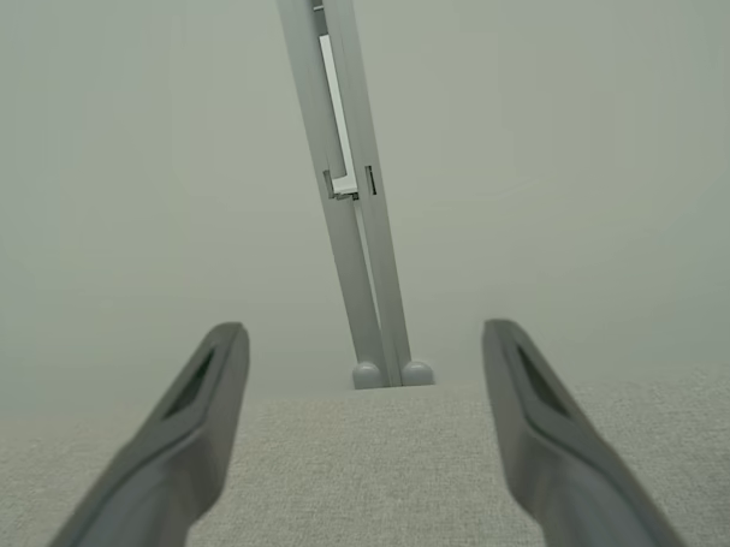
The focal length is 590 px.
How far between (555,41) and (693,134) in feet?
0.58

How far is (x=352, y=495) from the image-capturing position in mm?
349

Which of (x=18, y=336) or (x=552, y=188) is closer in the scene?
(x=552, y=188)

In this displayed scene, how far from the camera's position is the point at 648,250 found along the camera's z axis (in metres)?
0.68

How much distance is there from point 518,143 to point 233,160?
34.1cm

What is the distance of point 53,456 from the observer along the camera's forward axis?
462 mm

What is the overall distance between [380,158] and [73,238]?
1.465 feet

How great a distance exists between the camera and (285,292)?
2.585ft

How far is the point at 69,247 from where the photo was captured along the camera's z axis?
816 millimetres

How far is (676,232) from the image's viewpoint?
2.203ft

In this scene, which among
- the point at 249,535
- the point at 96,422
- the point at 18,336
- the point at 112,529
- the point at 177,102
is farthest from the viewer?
the point at 18,336

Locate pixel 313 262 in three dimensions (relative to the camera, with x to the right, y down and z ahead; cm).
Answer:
(-6.7, -1.3, 76.7)

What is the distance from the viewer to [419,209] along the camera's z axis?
0.71 m

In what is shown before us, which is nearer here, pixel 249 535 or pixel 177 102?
pixel 249 535

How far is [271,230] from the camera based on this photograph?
760mm

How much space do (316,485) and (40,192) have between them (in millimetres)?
644

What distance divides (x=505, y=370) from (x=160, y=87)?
0.72 metres

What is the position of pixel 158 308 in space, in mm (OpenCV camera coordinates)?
(-293, 50, 828)

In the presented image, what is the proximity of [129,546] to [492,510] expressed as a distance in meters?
0.29

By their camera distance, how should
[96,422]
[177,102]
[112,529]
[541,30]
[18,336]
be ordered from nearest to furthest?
[112,529] < [96,422] < [541,30] < [177,102] < [18,336]

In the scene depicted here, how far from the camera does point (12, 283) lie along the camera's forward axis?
33.56 inches

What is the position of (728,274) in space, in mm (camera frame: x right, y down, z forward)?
(409, 2, 678)

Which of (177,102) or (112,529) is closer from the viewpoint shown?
(112,529)
